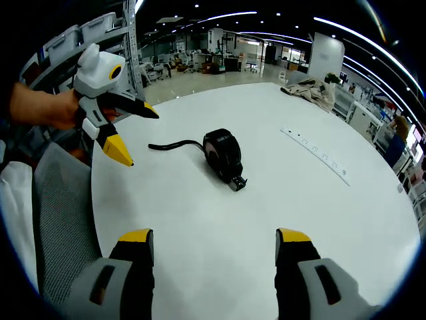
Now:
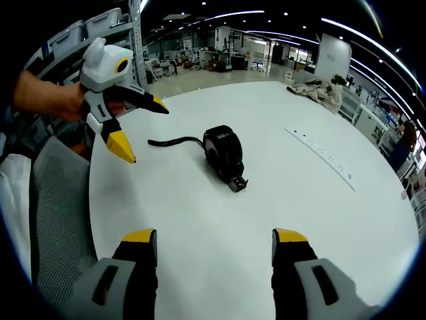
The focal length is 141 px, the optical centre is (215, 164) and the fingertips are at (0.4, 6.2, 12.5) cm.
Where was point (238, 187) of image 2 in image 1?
[238, 186]
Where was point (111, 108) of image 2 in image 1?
[106, 114]
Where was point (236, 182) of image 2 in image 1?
[236, 181]
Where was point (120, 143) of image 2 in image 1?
[117, 147]
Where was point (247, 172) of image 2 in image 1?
[246, 172]
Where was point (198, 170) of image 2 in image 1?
[198, 172]
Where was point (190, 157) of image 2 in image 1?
[190, 160]
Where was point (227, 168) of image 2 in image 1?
[227, 169]
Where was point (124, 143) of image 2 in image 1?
[122, 147]
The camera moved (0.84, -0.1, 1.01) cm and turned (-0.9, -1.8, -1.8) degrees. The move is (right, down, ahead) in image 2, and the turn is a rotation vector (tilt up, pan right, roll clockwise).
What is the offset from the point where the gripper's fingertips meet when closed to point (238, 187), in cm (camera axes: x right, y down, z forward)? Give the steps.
In image 1: (238, 186)
Lens distortion: small
Without the rotation = (238, 186) rotated by (0.9, 1.8, 1.8) degrees = (242, 185)
Parallax in x = 242 − 238 = 4 px, too small to triangulate
Depth by eye ≈ 24.5 cm
Right of the camera = (x − centre x) × depth ÷ focal length = (238 − 215) × 24.5 ÷ 141 = 4.0 cm
Down from the camera = (y − centre y) × depth ÷ focal length = (187 − 164) × 24.5 ÷ 141 = 4.0 cm
From the fingertips = (right, down, depth) − fingertips = (4.0, 4.0, 24.5) − (0.4, 6.2, 12.5) = (3.6, -2.2, 12.0) cm
Between the fingers? no
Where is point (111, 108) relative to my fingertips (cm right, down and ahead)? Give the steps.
In image 1: (106, 114)
Lens distortion: too large to triangulate
Depth by eye ≈ 18.7 cm
Right of the camera ≈ -18.6 cm
Down from the camera ≈ -10.1 cm
From the fingertips = (right, down, depth) − fingertips = (-18.6, -10.1, 18.7) − (0.4, 6.2, 12.5) = (-19.0, -16.3, 6.2) cm
Between the fingers? no
